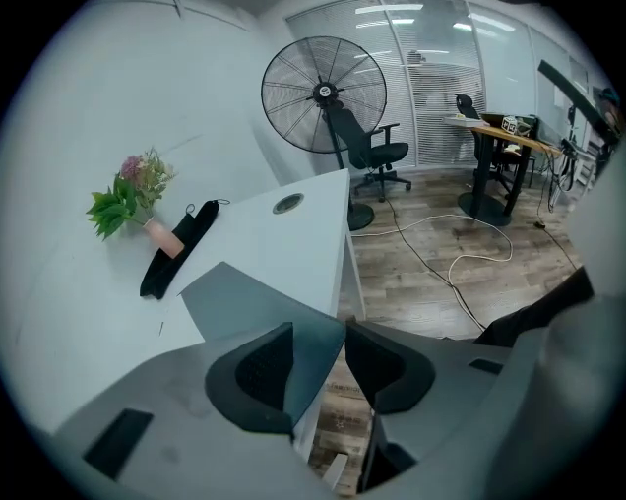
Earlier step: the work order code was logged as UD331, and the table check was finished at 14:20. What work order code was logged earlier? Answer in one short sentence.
The work order code logged earlier was UD331.
Distance of the surface at (x=351, y=281) from camera < 70 cm?
Yes.
what is distance of the surface at (x=389, y=146) to the camera
Give it in centimetres. Just the number.
122.7
Can you see whether the surface at (x=297, y=142) or the black pouch at pixel (x=199, y=229) is farther from the camera?
surface at (x=297, y=142)
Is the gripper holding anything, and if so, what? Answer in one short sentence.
The gripper doesn't appear to be holding anything.
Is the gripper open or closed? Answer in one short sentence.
The gripper is open, with a gap between its two fingers.
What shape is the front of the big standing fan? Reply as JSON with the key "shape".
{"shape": "round"}
